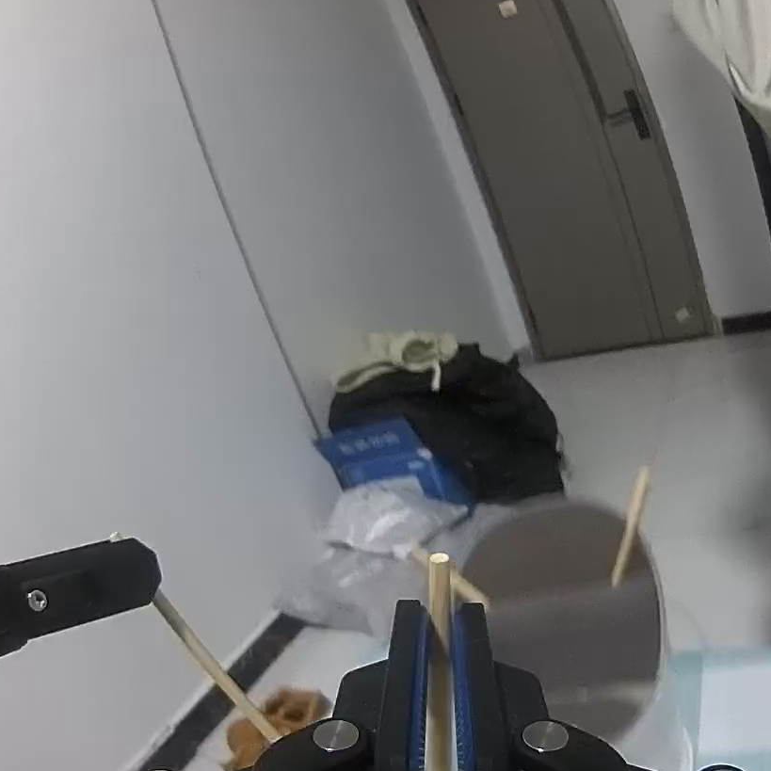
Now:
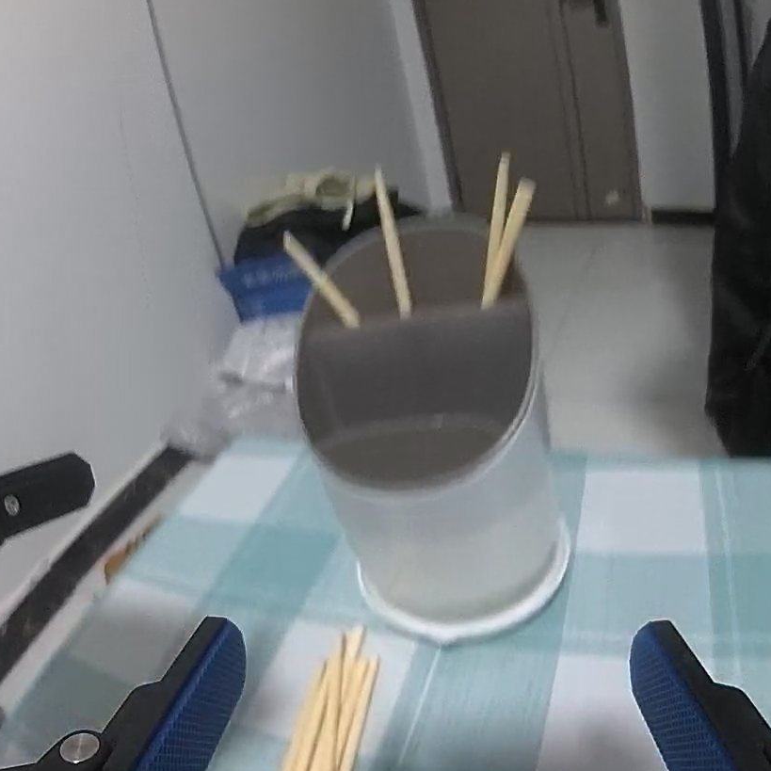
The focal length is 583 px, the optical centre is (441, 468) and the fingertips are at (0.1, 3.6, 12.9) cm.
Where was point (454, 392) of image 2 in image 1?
[597, 666]
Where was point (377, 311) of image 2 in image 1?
[516, 592]
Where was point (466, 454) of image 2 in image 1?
[613, 724]
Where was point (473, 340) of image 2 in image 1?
[610, 622]
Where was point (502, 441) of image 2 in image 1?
[643, 708]
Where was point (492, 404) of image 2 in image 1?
[632, 673]
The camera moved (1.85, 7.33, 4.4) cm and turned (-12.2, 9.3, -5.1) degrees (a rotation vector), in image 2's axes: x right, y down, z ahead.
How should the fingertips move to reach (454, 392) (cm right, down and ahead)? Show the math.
Match in image 1: (597, 666)
Lens distortion: too large to triangulate
Estimated depth ≈ 26.7 cm
Right of the camera = (x - centre x) · depth / focal length = (454 - 441) · 26.7 / 583 = 0.6 cm
Down from the camera = (y - centre y) · depth / focal length = (392 - 468) · 26.7 / 583 = -3.5 cm
Offset = (right, down, depth) - fingertips = (0.6, -3.5, 26.7) - (0.1, 3.6, 12.9) = (0.5, -7.1, 13.8) cm
Between the fingers? no
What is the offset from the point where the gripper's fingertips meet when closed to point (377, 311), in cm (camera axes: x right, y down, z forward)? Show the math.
Match in image 1: (516, 592)
Lens distortion: small
With the camera's turn undone = (516, 592) rotated by (12.2, -9.3, 5.1) degrees = (415, 467)
Shift in y = 467 - 311 = 156 px
Pixels from centre = 467 - 468 = -1 px
Depth = (focal length · move down - pixels from centre · move ahead) / shift = (583 · 7.33 - (-1) · 4.4) / 156 = (4273.39 - (-4.4)) / 156 = 4277.79 / 156 = 27.4 cm
Right of the camera ≈ -3.1 cm
Down from the camera ≈ -7.6 cm
Offset = (right, down, depth) - fingertips = (-3.1, -7.6, 27.4) - (0.1, 3.6, 12.9) = (-3.2, -11.2, 14.5) cm
Between the fingers? no
